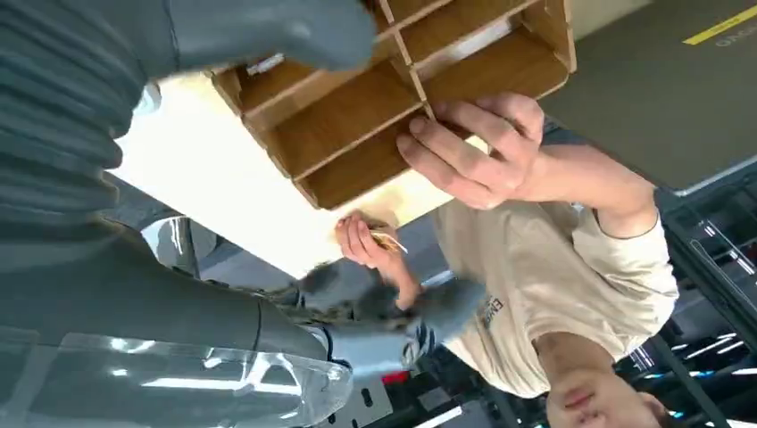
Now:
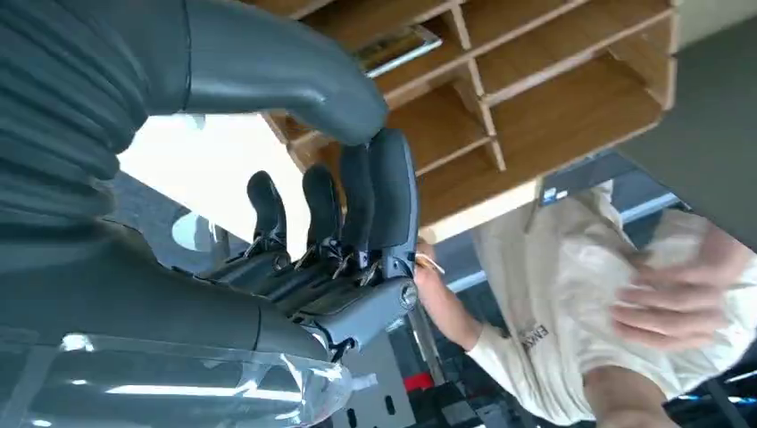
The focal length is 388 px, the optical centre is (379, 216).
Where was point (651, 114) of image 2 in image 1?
[560, 76]
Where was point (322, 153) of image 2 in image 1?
[274, 129]
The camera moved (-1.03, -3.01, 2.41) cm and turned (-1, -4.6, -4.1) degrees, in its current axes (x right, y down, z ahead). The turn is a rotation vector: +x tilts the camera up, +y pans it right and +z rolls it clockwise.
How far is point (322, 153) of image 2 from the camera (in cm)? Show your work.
Same point in image 1: (274, 129)
Lens distortion: small
With the camera's turn undone = (274, 129) rotated by (1, 4.6, 4.1) degrees = (313, 117)
Disparity in y = 117 − 153 = -36 px
Pixels from centre = 117 − 216 = -99 px
Depth = (focal length × move down − pixels from centre × move ahead) ÷ disparity = (388 × (-3.01) − (-99) × 2.41) ÷ (-36) = (-1167.88 − (-238.59)) ÷ (-36) = -929.29 ÷ (-36) = 25.8 cm
